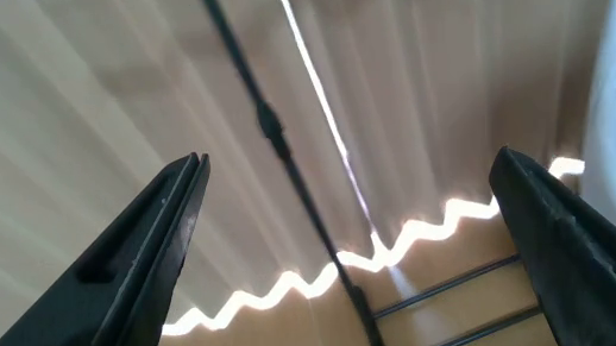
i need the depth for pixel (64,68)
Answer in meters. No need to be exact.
0.72 m
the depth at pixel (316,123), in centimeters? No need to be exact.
92 cm
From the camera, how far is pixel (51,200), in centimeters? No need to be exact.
89 cm
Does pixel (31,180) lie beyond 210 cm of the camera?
No
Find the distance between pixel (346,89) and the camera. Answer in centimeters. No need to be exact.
87 cm
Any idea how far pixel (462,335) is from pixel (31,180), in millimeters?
1105 mm
